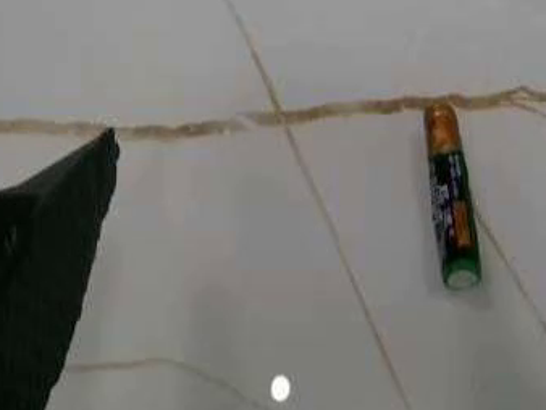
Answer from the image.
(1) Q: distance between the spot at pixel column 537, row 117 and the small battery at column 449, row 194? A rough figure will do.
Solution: 2 inches
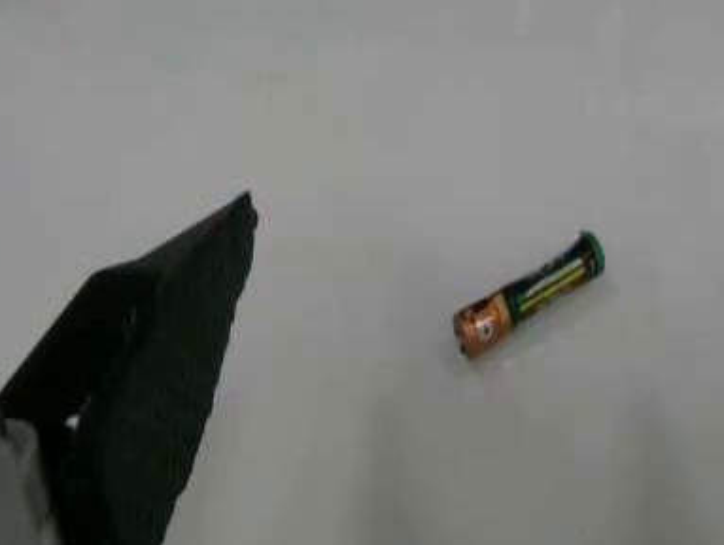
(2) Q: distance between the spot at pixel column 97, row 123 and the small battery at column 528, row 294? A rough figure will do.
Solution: 6 inches
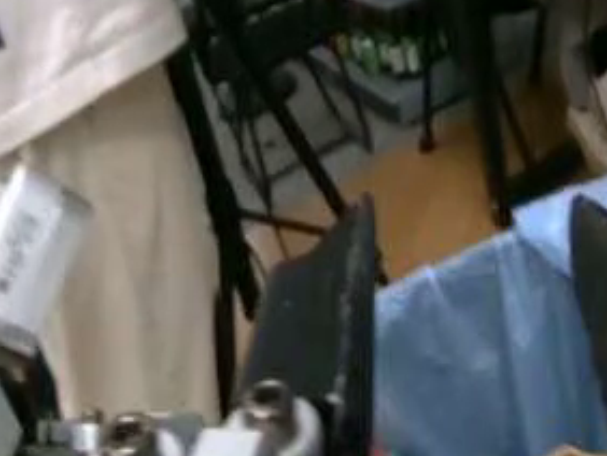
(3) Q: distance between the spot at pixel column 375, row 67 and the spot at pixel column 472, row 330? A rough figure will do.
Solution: 104 inches
